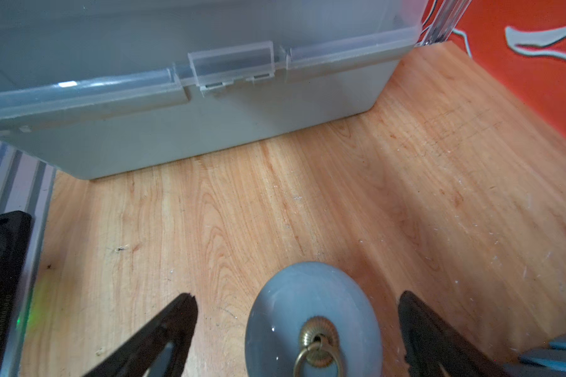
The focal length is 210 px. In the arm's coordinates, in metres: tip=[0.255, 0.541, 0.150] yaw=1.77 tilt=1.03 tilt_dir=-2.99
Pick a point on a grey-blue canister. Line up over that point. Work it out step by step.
Grey-blue canister: pixel (313, 320)
Spot straight below the gripper: (293, 308)
Gap right in the picture ≈ 0.010 m
Gap up in the picture ≈ -0.005 m
Picture right, in the arm's axes = (cos(yaw), sin(yaw)) = (cos(1.77), sin(1.77)) = (-0.198, 0.980)
Picture up, in the arm's axes = (-sin(yaw), cos(yaw)) = (-0.980, -0.198)
Move = gap right × picture right + gap up × picture up = 0.010 × (-0.198, 0.980) + (-0.005) × (-0.980, -0.198) = (0.003, 0.011) m
New position = tip + move = (0.255, 0.541) + (0.003, 0.011) = (0.258, 0.552) m
Distance to move = √(0.003² + 0.011²) = 0.011 m
Lined up already (within 0.02 m)? 0.011 < 0.02, so yes
